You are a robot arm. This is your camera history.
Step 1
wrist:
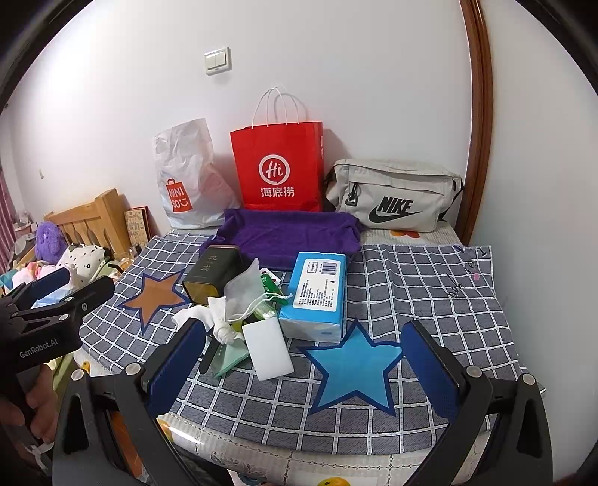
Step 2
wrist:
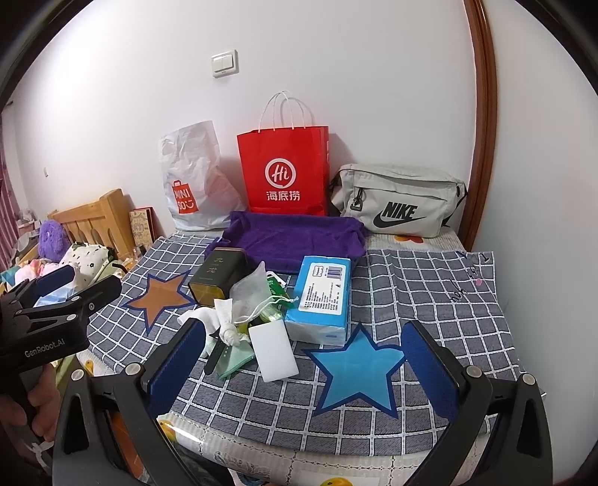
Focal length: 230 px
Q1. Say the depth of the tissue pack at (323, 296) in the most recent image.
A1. About 0.356 m.

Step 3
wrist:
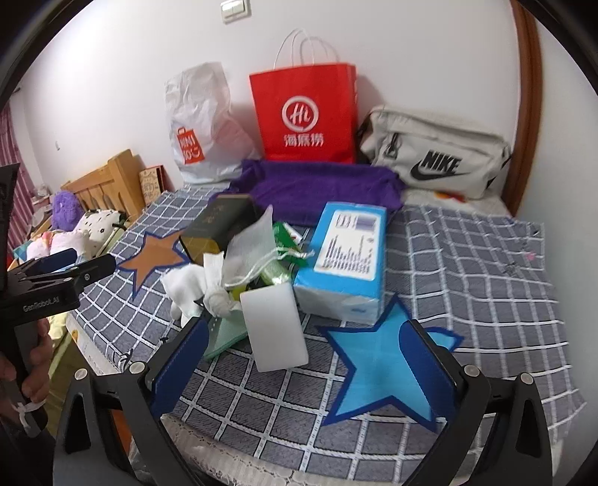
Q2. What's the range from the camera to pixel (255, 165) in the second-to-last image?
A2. About 0.587 m.

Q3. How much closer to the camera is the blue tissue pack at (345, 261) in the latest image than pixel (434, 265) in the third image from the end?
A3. 0.218 m.

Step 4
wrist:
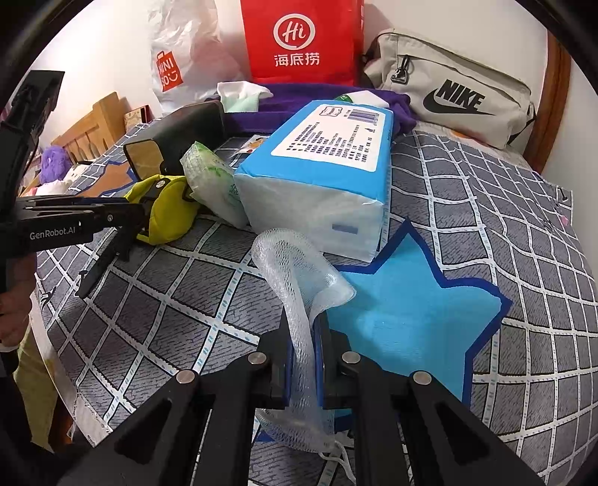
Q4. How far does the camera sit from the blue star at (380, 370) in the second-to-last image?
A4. About 0.202 m.

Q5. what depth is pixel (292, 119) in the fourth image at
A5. About 0.167 m.

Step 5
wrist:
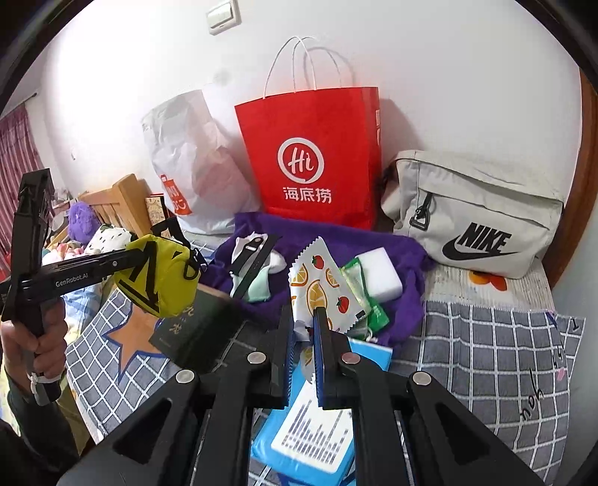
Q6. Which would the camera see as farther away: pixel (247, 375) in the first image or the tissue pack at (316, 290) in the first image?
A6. The tissue pack at (316, 290) in the first image.

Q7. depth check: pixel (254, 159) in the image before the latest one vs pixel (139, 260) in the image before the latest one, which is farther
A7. Pixel (139, 260) in the image before the latest one.

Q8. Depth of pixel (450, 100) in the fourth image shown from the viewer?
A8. About 0.275 m.

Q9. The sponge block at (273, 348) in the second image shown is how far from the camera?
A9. About 0.291 m.

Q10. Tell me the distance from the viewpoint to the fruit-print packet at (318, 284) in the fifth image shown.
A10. About 0.151 m.

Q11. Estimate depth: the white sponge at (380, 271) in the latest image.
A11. About 0.315 m.

